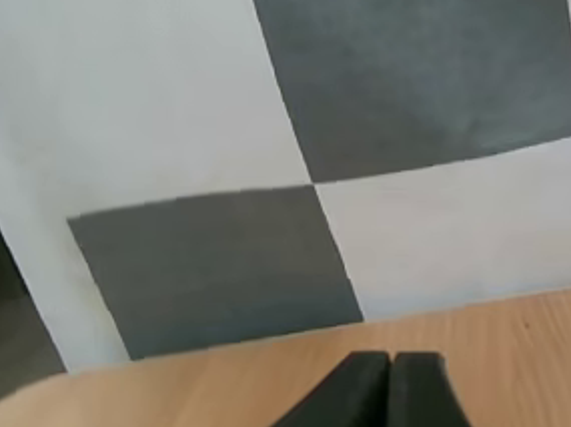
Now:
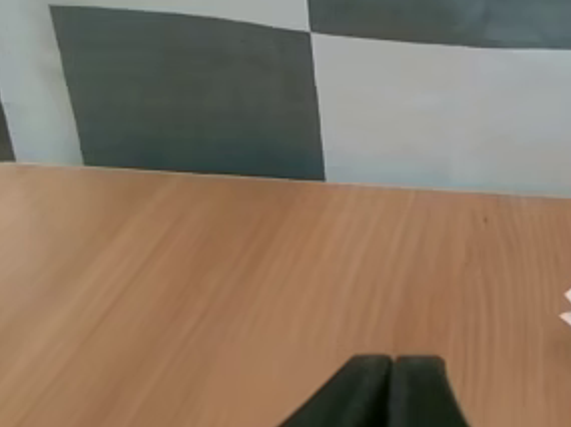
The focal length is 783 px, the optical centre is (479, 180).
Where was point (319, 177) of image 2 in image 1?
[357, 319]
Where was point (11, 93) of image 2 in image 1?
[49, 309]
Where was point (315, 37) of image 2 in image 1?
[319, 187]
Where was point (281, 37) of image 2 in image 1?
[287, 195]
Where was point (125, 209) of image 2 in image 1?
[175, 399]
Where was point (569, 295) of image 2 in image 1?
out of view
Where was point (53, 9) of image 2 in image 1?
[70, 222]
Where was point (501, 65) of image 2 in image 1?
[504, 169]
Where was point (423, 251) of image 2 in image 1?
[472, 374]
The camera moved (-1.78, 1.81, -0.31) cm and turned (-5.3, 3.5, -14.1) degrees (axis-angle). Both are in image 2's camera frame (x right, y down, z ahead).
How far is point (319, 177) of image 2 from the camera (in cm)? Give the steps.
Same point in image 1: (357, 319)
Lens distortion: small
With the camera's turn undone = (357, 319) rotated by (5.3, -3.5, 14.1) degrees = (288, 208)
Disparity in x = 288 - 319 = -31 px
Pixels from centre = 288 - 479 = -191 px
Depth = (focal length × move right - pixels from centre × move ahead) / disparity = (783 × (-1.78) - (-191) × (-0.31)) / (-31) = (-1393.74 - 59.21) / (-31) = -1452.95 / (-31) = 46.9 cm
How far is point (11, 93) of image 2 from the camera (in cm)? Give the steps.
Same point in image 1: (49, 309)
Lens distortion: too large to triangulate
Depth ≈ 46.5 cm
